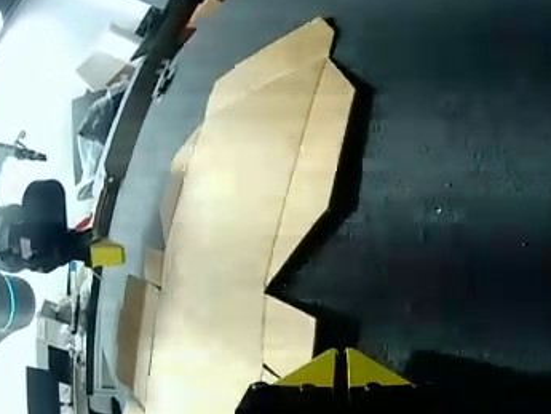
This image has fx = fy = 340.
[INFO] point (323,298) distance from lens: 13.7cm
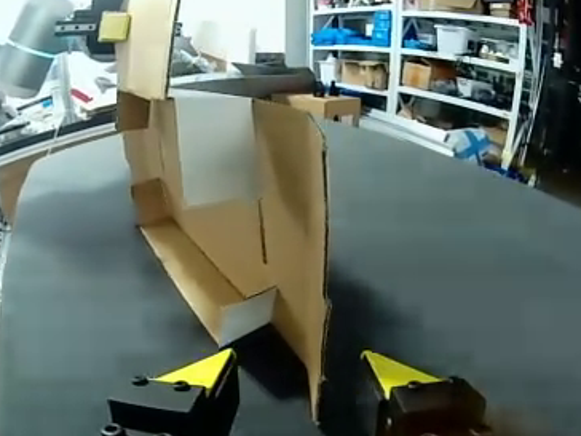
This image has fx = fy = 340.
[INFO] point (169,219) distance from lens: 34.0cm
